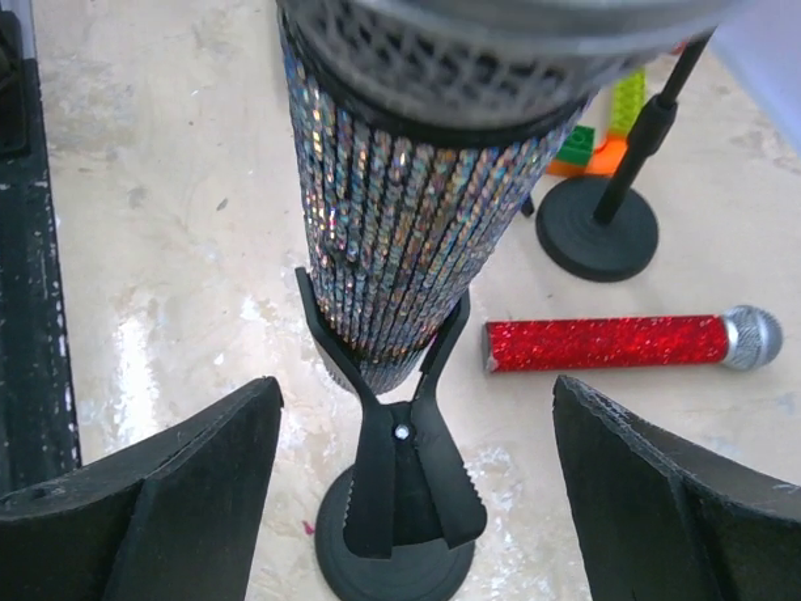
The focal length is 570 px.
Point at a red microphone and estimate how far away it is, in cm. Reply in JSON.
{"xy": [734, 339], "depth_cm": 42.8}
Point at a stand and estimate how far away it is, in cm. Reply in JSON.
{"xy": [600, 242], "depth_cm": 49.3}
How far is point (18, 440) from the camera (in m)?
0.403
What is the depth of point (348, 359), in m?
0.150
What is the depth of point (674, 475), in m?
0.083
